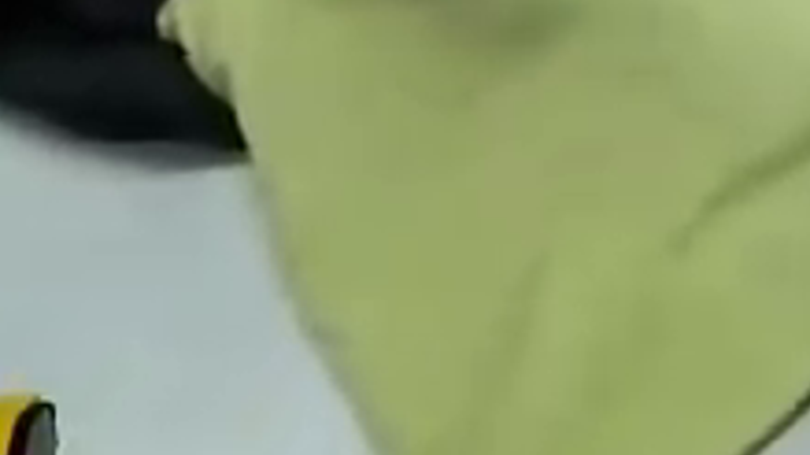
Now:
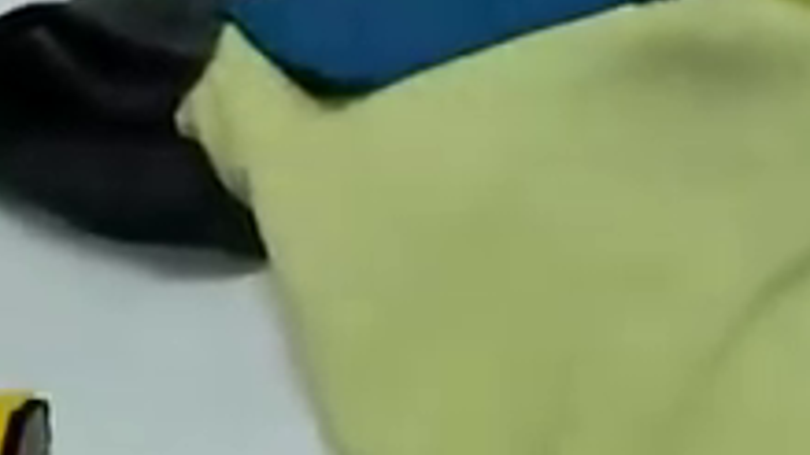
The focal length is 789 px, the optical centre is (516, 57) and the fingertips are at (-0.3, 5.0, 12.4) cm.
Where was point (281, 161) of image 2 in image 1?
[259, 62]
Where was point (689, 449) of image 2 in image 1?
[657, 335]
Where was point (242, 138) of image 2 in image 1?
[221, 40]
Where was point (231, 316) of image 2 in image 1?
[213, 207]
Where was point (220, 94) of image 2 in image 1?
out of view
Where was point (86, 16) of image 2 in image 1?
out of view
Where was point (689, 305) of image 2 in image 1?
[651, 206]
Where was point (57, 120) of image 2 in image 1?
[41, 26]
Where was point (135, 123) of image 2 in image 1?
[117, 29]
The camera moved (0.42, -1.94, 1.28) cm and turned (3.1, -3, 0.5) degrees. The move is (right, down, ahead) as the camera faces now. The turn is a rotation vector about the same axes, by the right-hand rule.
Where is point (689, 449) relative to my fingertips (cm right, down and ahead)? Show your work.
Match in image 1: (657, 335)
Lens distortion: too large to triangulate
Estimated depth: about 21.2 cm
Right of the camera: about 5.2 cm
Down from the camera: about 11.8 cm
Offset = (right, down, depth) - fingertips = (5.2, 11.8, 21.2) - (-0.3, 5.0, 12.4) = (5.5, 6.8, 8.8) cm
Would the fingertips close on that exact spot? no
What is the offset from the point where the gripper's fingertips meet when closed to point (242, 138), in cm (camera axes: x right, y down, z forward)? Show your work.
Match in image 1: (221, 40)
Lens distortion: too large to triangulate
Estimated depth: about 28.4 cm
Right of the camera: about -10.4 cm
Down from the camera: about 3.0 cm
Offset = (right, down, depth) - fingertips = (-10.4, 3.0, 28.4) - (-0.3, 5.0, 12.4) = (-10.1, -2.0, 16.0) cm
Would the fingertips close on that exact spot? no
